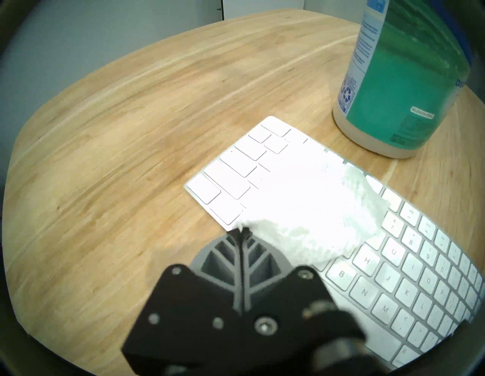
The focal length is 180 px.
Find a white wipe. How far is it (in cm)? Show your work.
Pixel: (319, 209)
Edge pixels: (271, 180), (363, 243)
Size in the image = √((363 − 271)² + (243 − 180)²) = 112 px
Physical size ≈ 8.0 cm
Distance from the camera = focal length × physical size / size in the image = 180 × 8.0 / 112 = 12.9 cm
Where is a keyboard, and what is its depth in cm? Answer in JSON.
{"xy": [410, 285], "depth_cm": 9.8}
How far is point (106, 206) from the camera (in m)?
0.146
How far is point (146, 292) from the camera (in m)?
0.111
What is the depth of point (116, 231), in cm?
13.4
